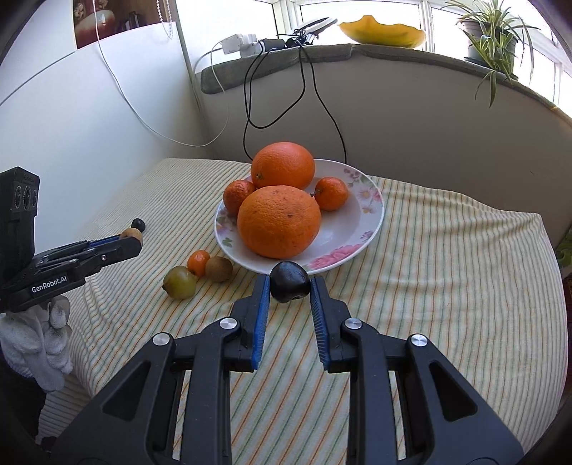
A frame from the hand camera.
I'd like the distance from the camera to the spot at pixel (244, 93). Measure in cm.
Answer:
43.3cm or so.
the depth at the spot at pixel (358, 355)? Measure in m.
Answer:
I'd say 0.061m.
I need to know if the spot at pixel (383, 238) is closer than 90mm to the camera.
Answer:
No
